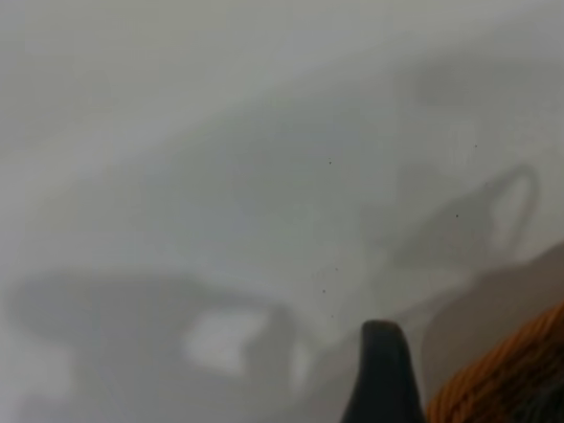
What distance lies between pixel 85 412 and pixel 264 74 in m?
0.21

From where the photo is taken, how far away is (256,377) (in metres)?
0.35

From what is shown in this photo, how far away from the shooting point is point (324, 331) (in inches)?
14.19

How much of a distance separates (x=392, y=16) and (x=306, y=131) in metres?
0.09

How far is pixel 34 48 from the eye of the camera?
0.36 meters

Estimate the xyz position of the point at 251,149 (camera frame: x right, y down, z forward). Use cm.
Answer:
(-1.8, -3.6, 37.3)

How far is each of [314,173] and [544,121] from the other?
149mm

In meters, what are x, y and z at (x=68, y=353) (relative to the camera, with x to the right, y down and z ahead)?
(-0.111, 0.074, 0.337)

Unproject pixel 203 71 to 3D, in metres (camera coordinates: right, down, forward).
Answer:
(-0.045, -0.081, 0.376)

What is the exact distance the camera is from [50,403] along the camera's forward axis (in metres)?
0.33

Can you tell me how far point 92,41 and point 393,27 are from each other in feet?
0.58

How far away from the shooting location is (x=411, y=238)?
37.3 centimetres

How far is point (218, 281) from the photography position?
0.36 meters

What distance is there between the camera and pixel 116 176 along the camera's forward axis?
1.175 ft

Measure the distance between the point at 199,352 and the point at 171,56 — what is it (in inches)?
6.67

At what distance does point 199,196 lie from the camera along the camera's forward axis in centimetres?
36.4

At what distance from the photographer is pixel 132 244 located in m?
0.35

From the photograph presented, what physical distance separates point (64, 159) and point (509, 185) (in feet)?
0.85
